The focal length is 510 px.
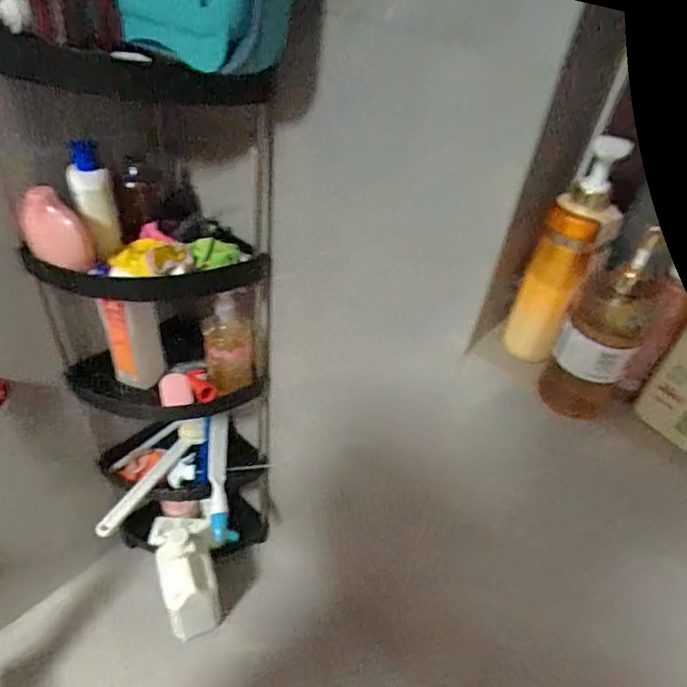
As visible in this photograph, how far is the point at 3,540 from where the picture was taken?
1.007 m

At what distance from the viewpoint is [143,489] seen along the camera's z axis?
1060mm

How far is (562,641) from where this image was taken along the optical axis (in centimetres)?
104.8

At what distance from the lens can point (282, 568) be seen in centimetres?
126.3

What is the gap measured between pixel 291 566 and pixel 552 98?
3.796 ft

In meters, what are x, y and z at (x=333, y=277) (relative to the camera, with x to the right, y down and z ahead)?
(-0.017, -0.114, 0.883)

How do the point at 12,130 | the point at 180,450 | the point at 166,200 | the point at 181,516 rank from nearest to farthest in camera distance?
the point at 12,130
the point at 166,200
the point at 180,450
the point at 181,516

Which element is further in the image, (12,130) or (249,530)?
(249,530)

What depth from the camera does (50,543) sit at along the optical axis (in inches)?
43.02

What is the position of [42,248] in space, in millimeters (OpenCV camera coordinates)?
(-419, -133, 713)

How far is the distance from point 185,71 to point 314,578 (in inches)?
43.30

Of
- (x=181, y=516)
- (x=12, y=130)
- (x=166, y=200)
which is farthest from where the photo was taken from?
(x=181, y=516)

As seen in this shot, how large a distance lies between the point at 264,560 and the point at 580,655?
28.64 inches

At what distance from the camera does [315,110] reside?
0.614 m

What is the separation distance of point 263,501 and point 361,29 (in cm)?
104.0

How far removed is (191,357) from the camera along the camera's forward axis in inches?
37.57

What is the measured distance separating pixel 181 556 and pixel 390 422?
0.527m

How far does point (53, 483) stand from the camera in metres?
1.026

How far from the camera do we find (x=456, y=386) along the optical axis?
1.025m

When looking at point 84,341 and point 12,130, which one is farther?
point 84,341

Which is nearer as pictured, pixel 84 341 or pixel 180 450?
pixel 84 341

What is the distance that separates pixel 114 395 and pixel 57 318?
18.6 cm

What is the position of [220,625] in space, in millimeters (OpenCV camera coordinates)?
(-294, 676, 1227)
